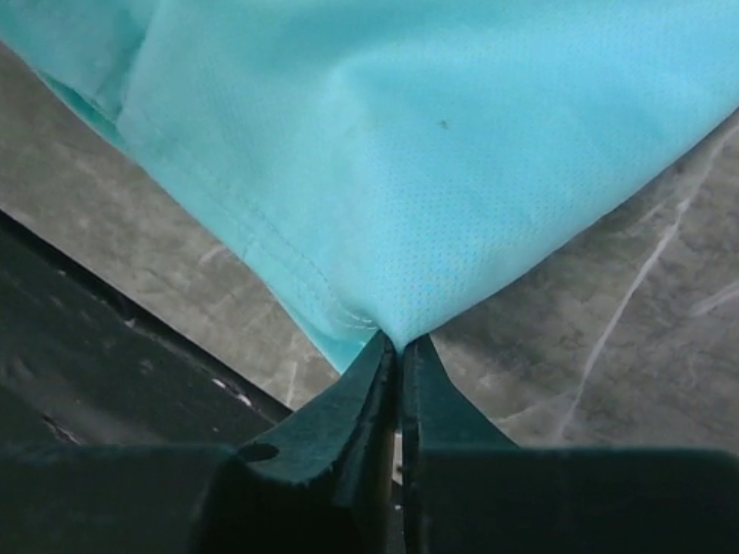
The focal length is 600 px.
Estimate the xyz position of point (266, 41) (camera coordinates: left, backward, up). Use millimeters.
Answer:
(27, -159, 63)

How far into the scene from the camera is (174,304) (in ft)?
0.714

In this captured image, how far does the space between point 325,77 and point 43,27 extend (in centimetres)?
8.4

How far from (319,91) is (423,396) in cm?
9.4

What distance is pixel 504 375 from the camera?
6.97 inches

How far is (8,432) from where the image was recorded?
0.868ft

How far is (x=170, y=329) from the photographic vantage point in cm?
22.2

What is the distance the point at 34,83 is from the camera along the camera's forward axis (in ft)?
0.695

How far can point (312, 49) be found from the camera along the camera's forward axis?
6.15 inches

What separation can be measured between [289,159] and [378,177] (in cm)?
3.4

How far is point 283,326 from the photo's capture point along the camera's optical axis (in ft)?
0.665

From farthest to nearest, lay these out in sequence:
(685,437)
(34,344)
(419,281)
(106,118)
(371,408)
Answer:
(34,344) > (106,118) > (685,437) > (419,281) > (371,408)

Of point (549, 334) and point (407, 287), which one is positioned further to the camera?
point (549, 334)

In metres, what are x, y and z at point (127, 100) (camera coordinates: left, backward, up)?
(0.071, -0.180, 0.052)

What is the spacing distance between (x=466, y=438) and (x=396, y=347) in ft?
0.170

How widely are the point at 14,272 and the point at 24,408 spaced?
2.31 inches

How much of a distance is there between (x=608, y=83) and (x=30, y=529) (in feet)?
0.452

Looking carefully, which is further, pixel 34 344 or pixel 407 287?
pixel 34 344

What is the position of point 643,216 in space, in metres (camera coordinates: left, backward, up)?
(-0.071, -0.149, 0.016)

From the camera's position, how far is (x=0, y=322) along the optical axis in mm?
250

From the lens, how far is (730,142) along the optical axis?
13.6 cm

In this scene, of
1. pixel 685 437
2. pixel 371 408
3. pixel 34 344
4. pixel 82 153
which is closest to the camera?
pixel 371 408

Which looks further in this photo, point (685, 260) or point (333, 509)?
point (685, 260)
